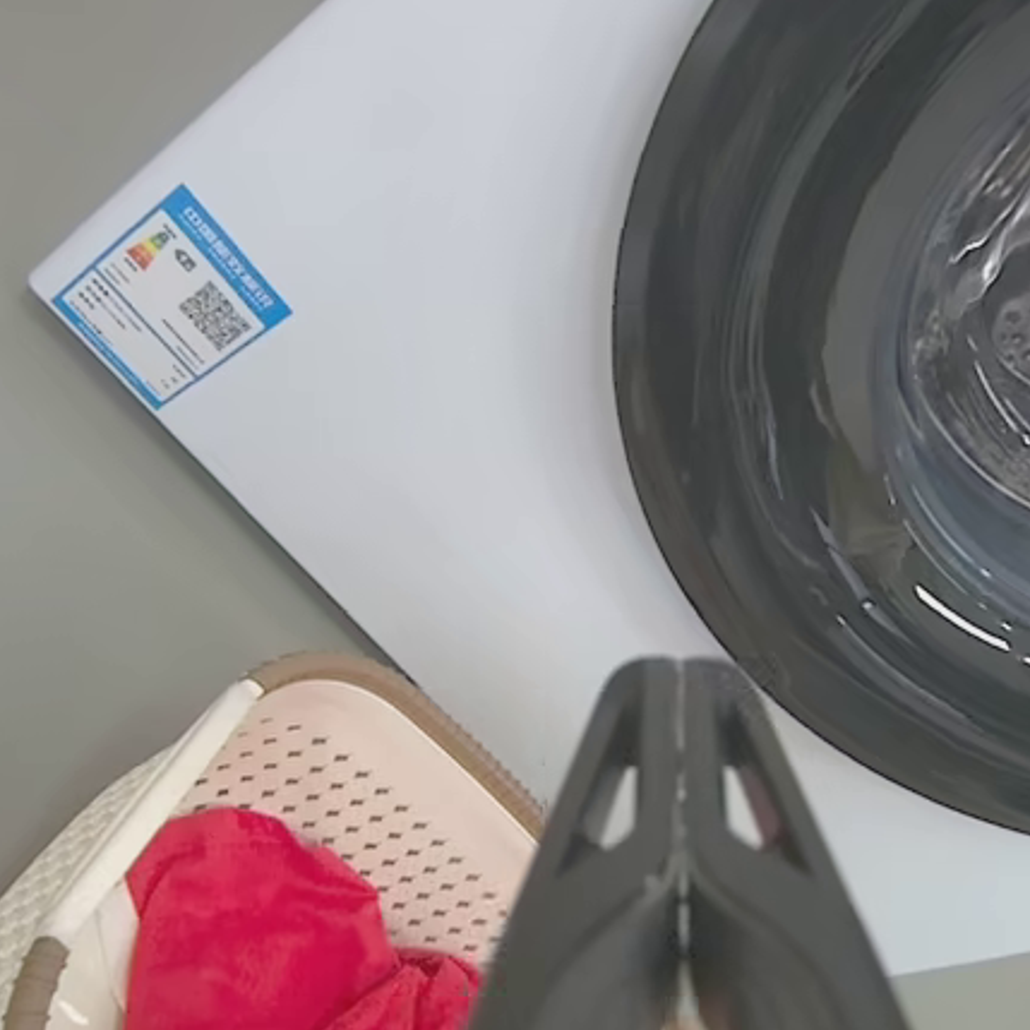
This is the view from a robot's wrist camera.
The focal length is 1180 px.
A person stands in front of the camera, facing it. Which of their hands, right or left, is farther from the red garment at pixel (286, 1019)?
left
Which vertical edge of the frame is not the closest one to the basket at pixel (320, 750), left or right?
right
